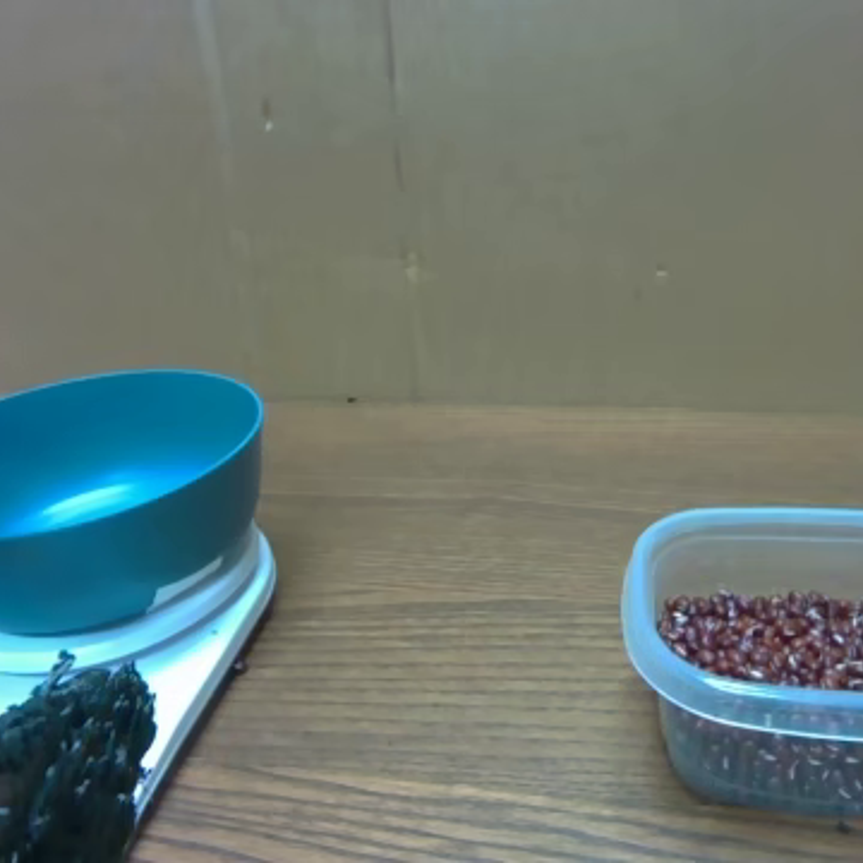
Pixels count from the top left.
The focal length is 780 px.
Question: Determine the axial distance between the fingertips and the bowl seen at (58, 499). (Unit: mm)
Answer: 289

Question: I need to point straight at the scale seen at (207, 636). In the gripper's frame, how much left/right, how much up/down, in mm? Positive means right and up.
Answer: (-151, -162)

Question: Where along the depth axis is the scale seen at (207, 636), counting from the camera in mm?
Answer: 353

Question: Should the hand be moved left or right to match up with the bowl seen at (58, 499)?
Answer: left

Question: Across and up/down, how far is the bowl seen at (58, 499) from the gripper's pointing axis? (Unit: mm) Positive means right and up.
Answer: (-258, -137)

